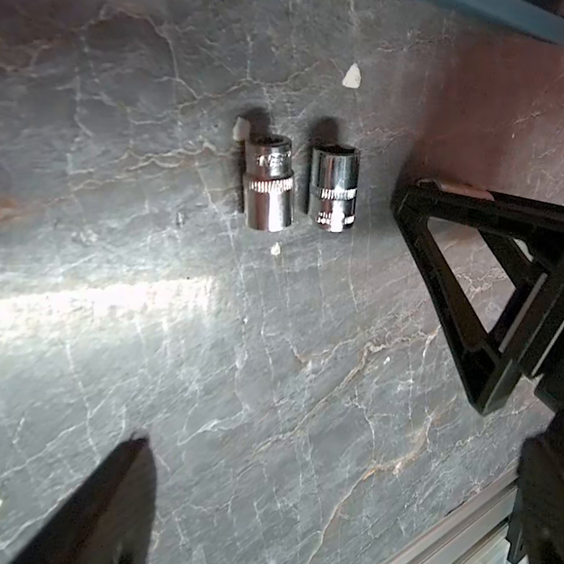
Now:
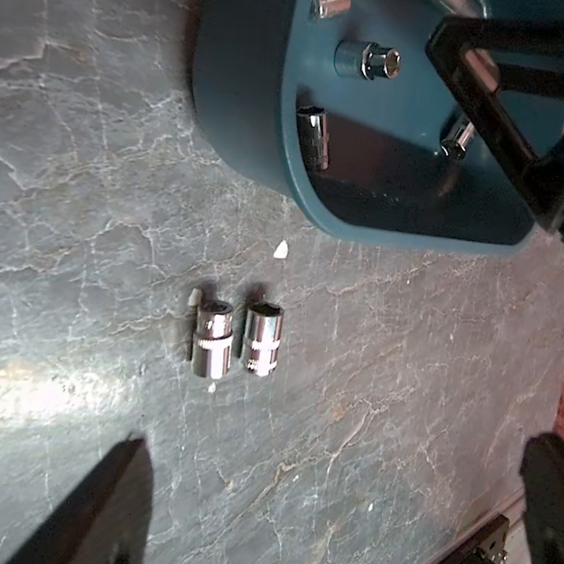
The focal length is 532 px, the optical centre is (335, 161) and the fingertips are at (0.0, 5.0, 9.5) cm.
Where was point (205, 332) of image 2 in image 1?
[257, 171]
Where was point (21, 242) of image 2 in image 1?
out of view
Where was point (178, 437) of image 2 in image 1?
[238, 307]
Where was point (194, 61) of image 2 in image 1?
out of view
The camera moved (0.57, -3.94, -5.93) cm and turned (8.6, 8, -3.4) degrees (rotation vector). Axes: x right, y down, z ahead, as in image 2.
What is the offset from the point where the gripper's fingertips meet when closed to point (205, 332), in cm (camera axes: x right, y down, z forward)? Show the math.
Same point in image 1: (257, 171)
Lens distortion: small, but non-square pixels can throw off triangulation
Depth ≈ 21.1 cm
Right of the camera ≈ -5.2 cm
Down from the camera ≈ 6.3 cm
From the fingertips = (right, down, depth) − fingertips = (-5.2, 6.3, 21.1) − (0.0, 5.0, 9.5) = (-5.2, 1.3, 11.6) cm
Is that point where the fingertips would close? no
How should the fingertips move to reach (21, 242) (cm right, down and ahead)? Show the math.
Same point in image 1: out of view, so can't triangulate
Depth ≈ 16.3 cm
Right of the camera ≈ -9.6 cm
Down from the camera ≈ 2.3 cm
From the fingertips = (right, down, depth) − fingertips = (-9.6, 2.3, 16.3) − (0.0, 5.0, 9.5) = (-9.6, -2.7, 6.8) cm
Is that point where the fingertips would close? no
